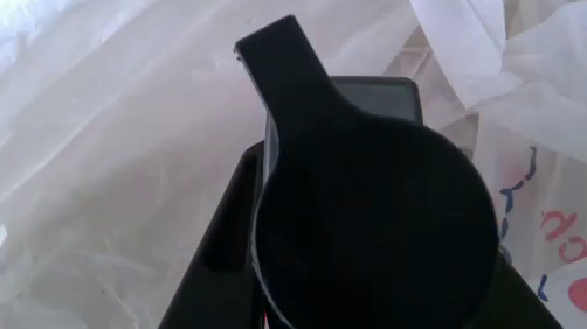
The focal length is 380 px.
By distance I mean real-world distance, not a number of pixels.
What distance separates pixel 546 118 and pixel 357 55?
0.282ft

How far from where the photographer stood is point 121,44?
0.458ft

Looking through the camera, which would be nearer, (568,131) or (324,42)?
(568,131)

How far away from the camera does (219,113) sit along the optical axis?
17.5 centimetres

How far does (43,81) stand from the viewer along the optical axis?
0.135m

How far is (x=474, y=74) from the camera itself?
16.4 centimetres

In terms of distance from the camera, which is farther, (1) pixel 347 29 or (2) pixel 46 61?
(1) pixel 347 29

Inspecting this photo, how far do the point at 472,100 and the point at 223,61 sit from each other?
4.31 inches

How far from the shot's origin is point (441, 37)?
0.554ft

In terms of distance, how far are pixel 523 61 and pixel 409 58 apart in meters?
0.053

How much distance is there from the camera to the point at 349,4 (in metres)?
0.167

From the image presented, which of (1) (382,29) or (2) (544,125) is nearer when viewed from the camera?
(2) (544,125)

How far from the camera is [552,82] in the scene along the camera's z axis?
5.66 inches

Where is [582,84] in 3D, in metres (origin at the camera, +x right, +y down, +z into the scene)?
(0.106, -0.029, 0.137)

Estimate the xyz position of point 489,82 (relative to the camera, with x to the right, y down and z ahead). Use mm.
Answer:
(83, -35, 160)

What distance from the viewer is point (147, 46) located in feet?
0.475

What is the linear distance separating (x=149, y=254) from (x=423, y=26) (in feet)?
0.538

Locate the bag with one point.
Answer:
(98,140)
